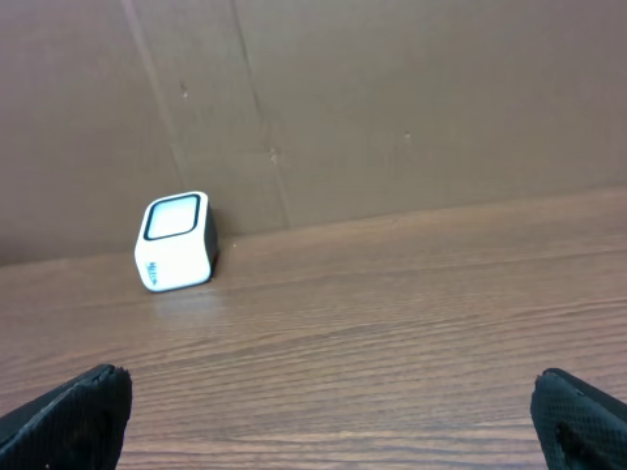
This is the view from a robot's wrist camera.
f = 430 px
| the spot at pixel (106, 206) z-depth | 69.7 cm |
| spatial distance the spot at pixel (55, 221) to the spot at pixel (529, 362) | 73.3 cm |
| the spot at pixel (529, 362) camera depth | 32.4 cm |
